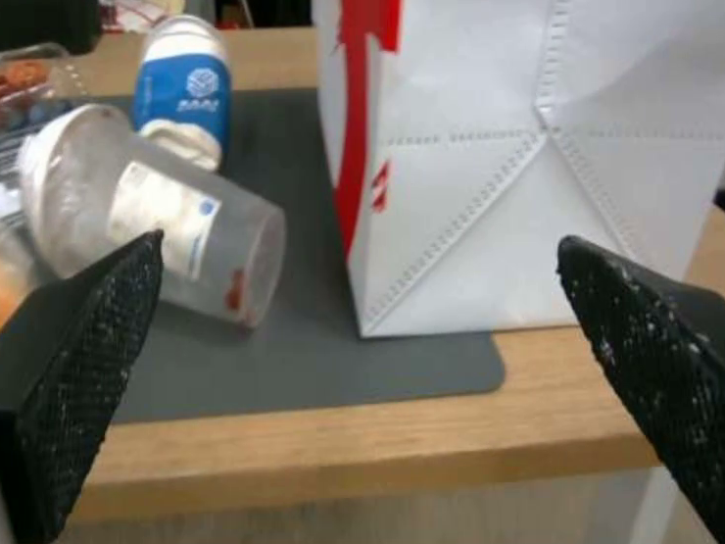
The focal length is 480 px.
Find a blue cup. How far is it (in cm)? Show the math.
Location: (183, 91)
Edges: (136, 83), (231, 95)
Size in the image = sqrt((231 - 136)^2 + (95 - 83)^2) = 96 px
True size: about 9.0 cm
Depth = focal length * true size / size in the image = 480 * 9.0 / 96 = 45.0 cm
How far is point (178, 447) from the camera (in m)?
0.233
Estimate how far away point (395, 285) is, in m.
0.268
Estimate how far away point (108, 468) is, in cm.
22.7
